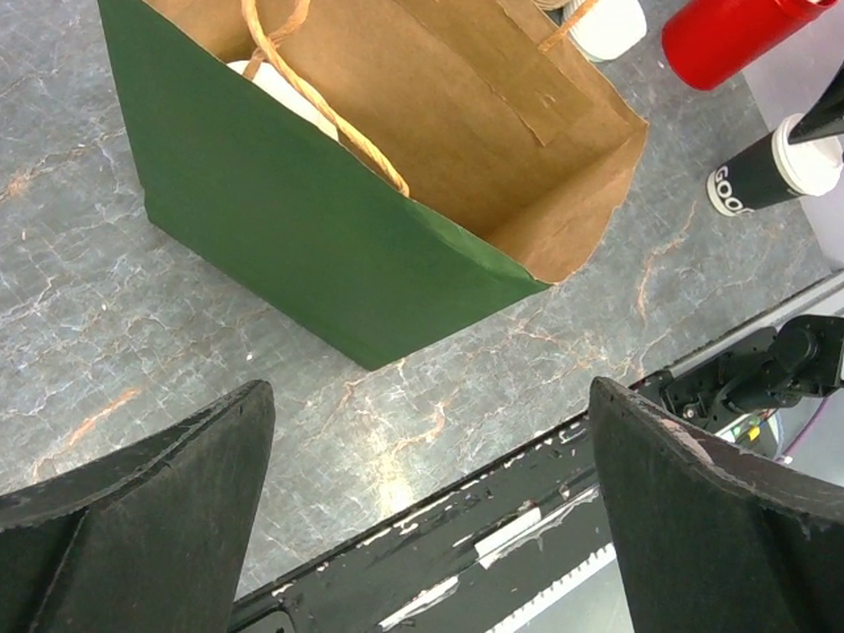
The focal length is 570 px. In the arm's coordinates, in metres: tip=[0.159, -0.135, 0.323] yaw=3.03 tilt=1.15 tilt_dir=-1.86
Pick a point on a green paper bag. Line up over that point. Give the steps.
Green paper bag: at (507, 131)
Spot straight below the gripper: (275, 432)
Error right in the image ≈ 0.095 m
Error up in the image ≈ 0.164 m
Image right, in the arm's axes = (cos(yaw), sin(yaw)) = (cos(3.03), sin(3.03)) = (-0.994, 0.111)
Image up, in the arm's axes = (-sin(yaw), cos(yaw)) = (-0.111, -0.994)
Move = error right × image right + error up × image up = 0.095 × (-0.994, 0.111) + 0.164 × (-0.111, -0.994) = (-0.113, -0.152) m
Target = tip + move = (0.159, -0.135) + (-0.113, -0.152) = (0.046, -0.287) m
Distance to move = √((-0.113)² + (-0.152)²) = 0.189 m
Lined up already (within 0.02 m)? 0.189 ≥ 0.02, so no
